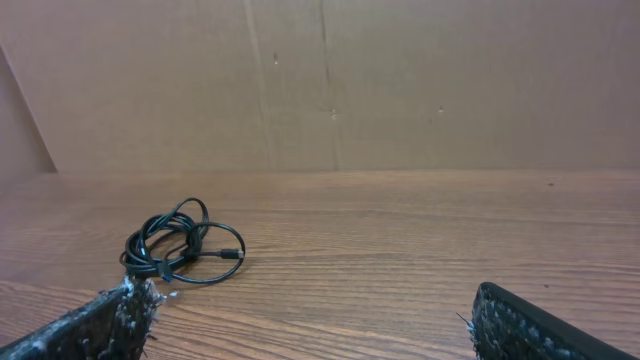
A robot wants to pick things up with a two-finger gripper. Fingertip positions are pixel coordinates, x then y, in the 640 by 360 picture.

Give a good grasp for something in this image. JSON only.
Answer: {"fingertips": [[120, 265], [163, 255]]}

